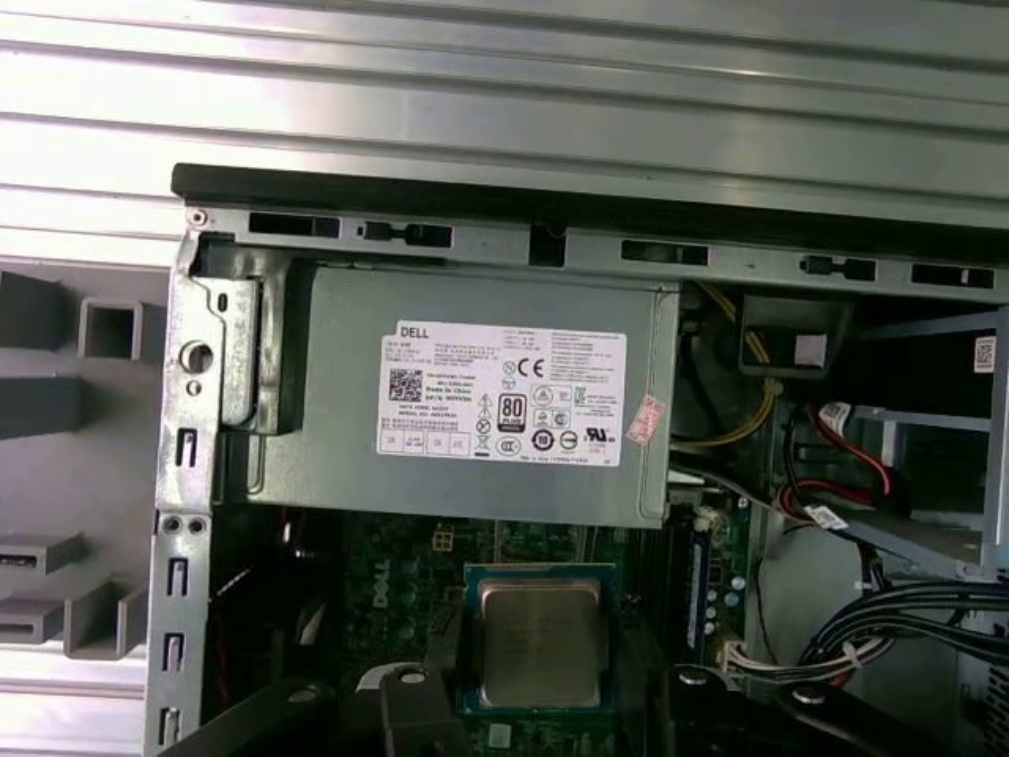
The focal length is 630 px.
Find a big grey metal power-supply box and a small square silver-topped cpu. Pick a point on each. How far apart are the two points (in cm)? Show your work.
Big grey metal power-supply box: at (467, 395), depth ~ 19.8 cm
Small square silver-topped cpu: at (541, 650), depth ~ 15.2 cm
Gap across the image ~ 6.5 cm
Depth gap = 19.8 - 15.2 = 4.6 cm
Straight-line distance = sqrt(gap across the image**2 + depth gap**2) = sqrt(6.5**2 + 4.6**2) = 8.0 cm
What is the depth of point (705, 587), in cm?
31.8
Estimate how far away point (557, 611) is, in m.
0.152
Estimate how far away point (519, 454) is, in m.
0.199
